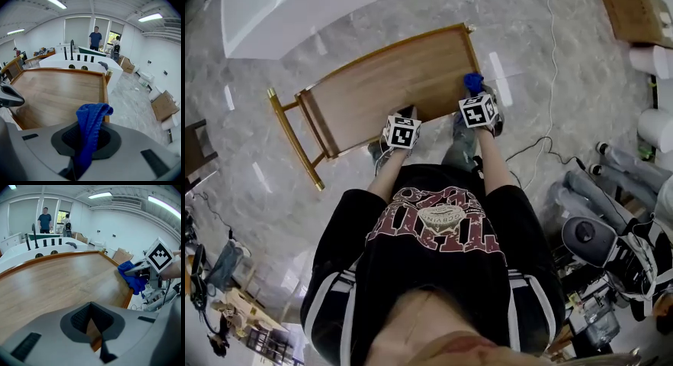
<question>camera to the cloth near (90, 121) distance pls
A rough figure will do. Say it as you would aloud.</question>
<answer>seven centimetres</answer>
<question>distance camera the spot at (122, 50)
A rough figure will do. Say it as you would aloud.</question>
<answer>two hundred seventy centimetres</answer>
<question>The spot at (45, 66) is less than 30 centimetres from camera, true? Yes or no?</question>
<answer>no</answer>
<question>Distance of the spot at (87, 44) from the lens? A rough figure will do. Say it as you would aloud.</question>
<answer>two hundred eighty-five centimetres</answer>
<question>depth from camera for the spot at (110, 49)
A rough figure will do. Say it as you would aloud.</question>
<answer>three hundred four centimetres</answer>
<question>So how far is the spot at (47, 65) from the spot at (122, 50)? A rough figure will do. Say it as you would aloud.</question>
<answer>three hundred ninety-seven centimetres</answer>
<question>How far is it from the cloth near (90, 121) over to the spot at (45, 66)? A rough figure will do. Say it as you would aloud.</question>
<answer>one hundred twenty-one centimetres</answer>
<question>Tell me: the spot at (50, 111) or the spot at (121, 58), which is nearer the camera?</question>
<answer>the spot at (50, 111)</answer>
